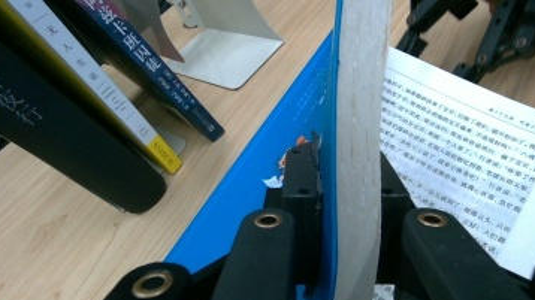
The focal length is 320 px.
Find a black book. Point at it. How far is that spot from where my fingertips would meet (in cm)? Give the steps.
Where the fingertips would meet: at (340, 197), depth ≈ 11.2 cm
Black book: at (41, 121), depth ≈ 18.8 cm
Ahead = object depth - fingertip depth = 18.8 - 11.2 = 7.6 cm
Right of the fingertips ≈ -16.8 cm
Down from the fingertips ≈ -4.0 cm
Straight-line distance = √(ahead² + right² + down²) = √(7.6² + (-16.8)² + (-4.0)²) = 18.9 cm
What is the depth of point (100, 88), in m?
0.209
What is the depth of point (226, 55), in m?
0.370
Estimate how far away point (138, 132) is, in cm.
24.1
